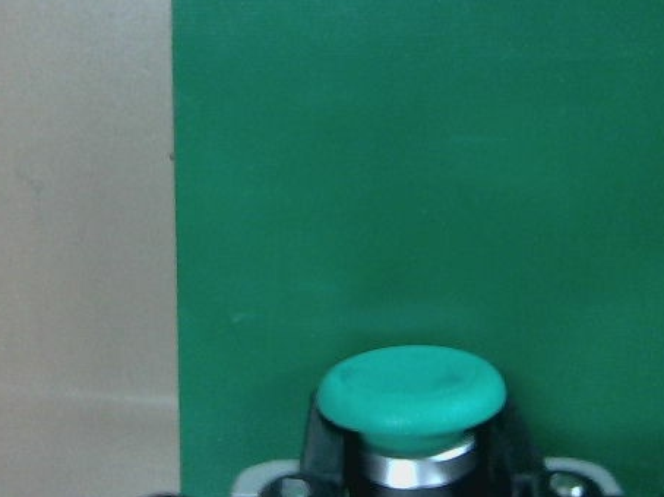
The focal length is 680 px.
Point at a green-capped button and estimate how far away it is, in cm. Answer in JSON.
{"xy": [411, 399], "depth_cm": 14.0}
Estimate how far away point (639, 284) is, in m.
0.161
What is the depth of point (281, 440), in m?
0.172
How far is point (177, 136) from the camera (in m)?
0.164
